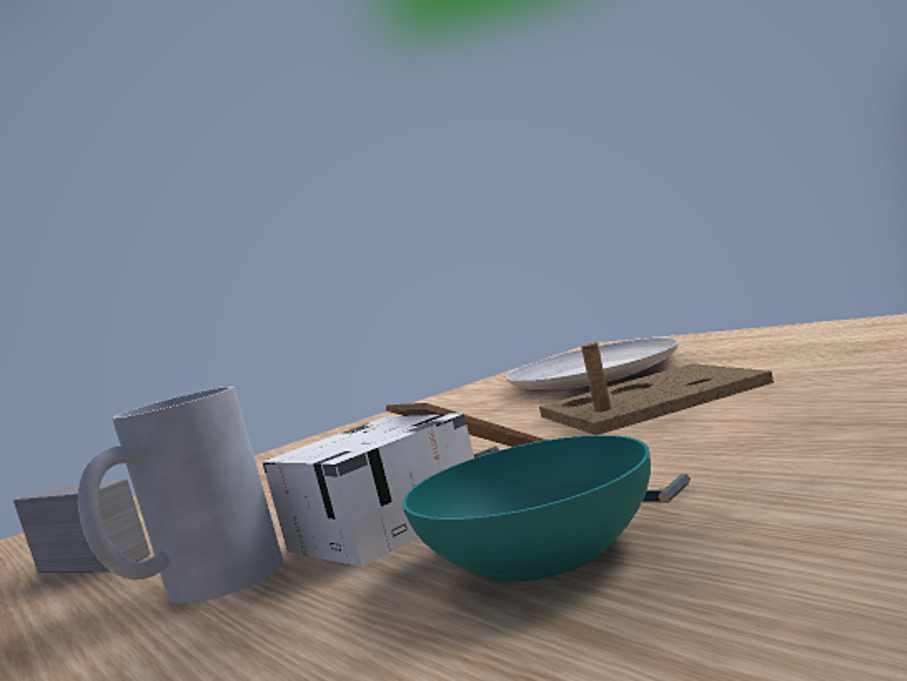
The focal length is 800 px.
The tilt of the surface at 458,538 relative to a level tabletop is 74°.
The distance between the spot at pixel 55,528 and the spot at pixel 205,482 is 21 cm.
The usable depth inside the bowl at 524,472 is 4 cm.
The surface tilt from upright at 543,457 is 14°.
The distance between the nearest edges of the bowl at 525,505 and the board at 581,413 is 18 cm.
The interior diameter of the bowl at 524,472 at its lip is 12 cm.
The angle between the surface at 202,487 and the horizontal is 90°.
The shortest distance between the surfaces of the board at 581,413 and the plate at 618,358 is 4 cm.
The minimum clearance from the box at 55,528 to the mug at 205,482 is 9 cm.
